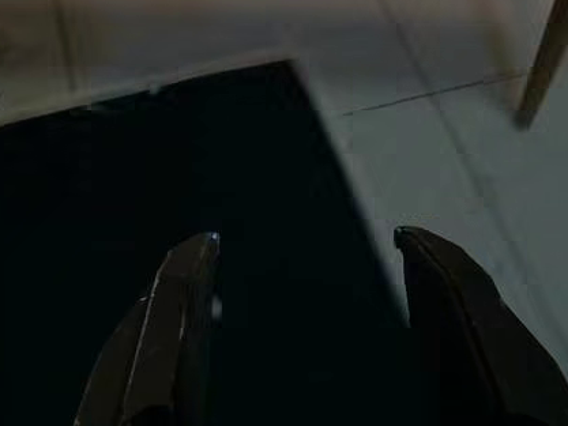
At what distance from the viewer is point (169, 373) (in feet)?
0.24

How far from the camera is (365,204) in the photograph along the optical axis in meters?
0.82

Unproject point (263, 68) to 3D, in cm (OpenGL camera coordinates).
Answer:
(-3.3, 23.6, -89.2)

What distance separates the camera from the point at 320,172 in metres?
0.83

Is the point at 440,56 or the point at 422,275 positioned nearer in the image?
the point at 422,275

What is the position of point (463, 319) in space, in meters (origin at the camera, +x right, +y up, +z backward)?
(0.026, -0.015, -0.083)

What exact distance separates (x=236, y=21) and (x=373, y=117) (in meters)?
0.29

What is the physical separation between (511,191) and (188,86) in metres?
0.53

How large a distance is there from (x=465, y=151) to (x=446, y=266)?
0.83 meters

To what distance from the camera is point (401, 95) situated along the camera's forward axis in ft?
2.96

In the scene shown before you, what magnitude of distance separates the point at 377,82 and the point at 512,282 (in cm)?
36.9

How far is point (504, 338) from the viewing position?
0.08 meters

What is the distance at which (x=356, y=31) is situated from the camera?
0.94 meters

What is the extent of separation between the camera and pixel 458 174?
2.813 ft

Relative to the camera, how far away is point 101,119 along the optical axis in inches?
32.73

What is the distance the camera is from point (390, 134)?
87.1 centimetres

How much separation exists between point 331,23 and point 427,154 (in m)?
0.29

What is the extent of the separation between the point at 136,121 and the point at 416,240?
2.570 feet

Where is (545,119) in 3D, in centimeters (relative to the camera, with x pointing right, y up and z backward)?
(42.9, 15.5, -91.2)

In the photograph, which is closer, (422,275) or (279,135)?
(422,275)
